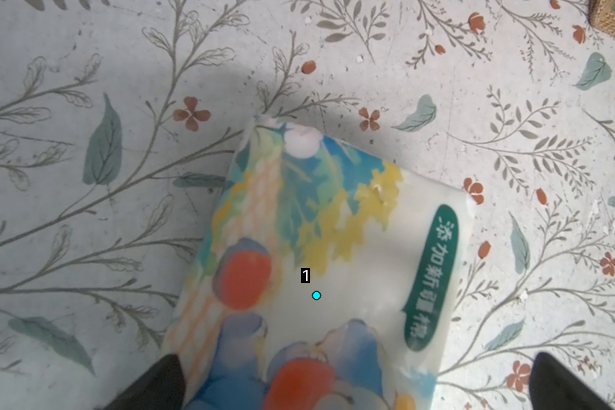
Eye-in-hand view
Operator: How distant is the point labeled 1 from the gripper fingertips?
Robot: 0.023 m
